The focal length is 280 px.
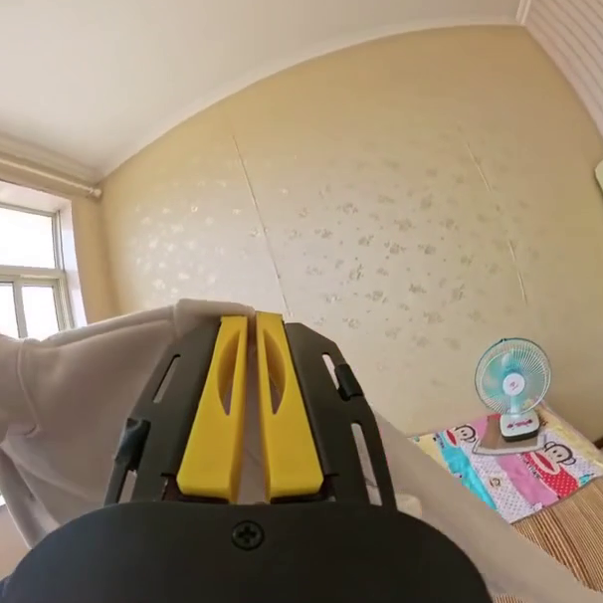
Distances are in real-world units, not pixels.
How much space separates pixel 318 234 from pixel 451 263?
947mm

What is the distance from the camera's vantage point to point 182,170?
7.432 feet

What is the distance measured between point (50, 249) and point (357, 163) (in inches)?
118.18

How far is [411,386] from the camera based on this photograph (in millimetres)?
1871

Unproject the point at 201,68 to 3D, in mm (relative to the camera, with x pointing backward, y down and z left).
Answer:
(-1848, -2044, 737)

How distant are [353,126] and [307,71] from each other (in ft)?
2.453

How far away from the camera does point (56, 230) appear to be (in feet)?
6.933

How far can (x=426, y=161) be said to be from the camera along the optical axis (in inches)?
73.09

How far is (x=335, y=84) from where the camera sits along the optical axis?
1.985 meters

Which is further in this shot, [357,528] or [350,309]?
[350,309]

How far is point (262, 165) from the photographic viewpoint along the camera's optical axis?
6.912 feet

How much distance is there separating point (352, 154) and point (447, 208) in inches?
30.53

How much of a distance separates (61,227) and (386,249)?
3045 millimetres

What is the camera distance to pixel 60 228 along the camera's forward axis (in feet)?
6.956

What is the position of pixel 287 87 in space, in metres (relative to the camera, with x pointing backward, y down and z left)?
(-2.073, -1.868, 0.033)

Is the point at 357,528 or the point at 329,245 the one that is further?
the point at 329,245

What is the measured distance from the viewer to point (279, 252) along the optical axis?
6.786 ft

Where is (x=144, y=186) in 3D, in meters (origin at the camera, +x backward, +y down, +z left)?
(-2.354, -1.174, 1.492)

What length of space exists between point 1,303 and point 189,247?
5.898 ft

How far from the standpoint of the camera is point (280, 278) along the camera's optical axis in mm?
2066

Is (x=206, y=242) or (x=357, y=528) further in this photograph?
(x=206, y=242)
